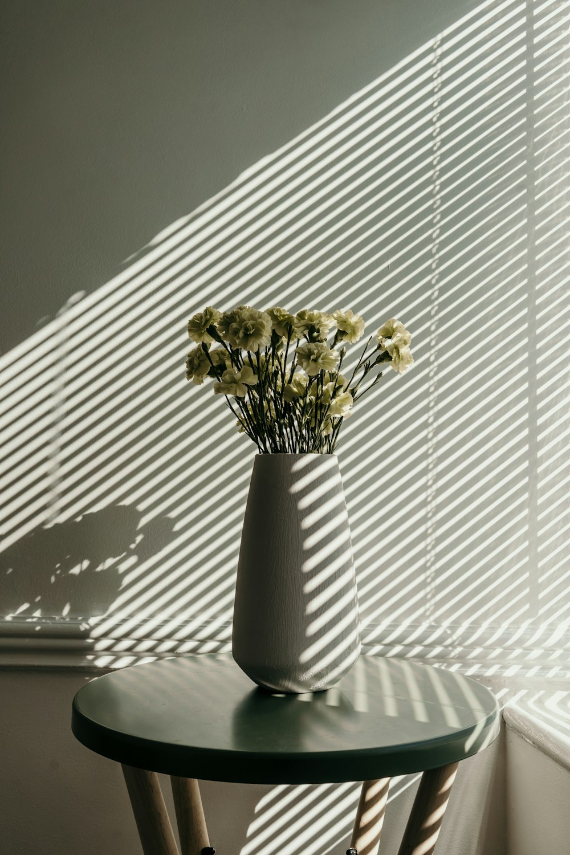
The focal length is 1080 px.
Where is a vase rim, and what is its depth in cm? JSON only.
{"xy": [294, 454], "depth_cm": 113.9}
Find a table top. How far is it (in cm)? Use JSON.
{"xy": [284, 726], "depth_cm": 102.1}
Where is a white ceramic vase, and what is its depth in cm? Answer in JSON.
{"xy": [294, 577], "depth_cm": 110.6}
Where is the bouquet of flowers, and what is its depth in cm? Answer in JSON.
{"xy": [290, 371], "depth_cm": 122.5}
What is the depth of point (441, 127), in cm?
146.5
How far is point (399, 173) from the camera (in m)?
1.46
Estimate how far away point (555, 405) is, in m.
1.46
